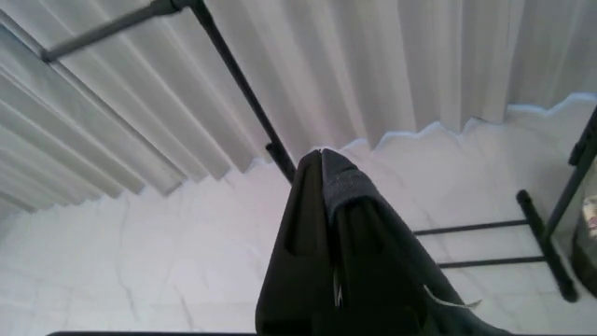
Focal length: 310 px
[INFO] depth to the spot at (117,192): 7.0ft.
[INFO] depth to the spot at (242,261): 4.9ft.
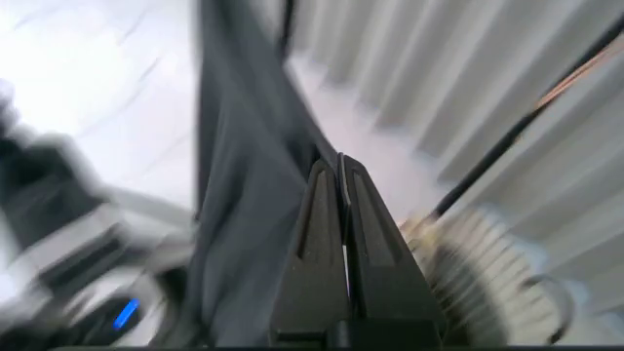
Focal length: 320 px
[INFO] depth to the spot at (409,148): 5.4ft.
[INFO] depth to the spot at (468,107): 4.4ft.
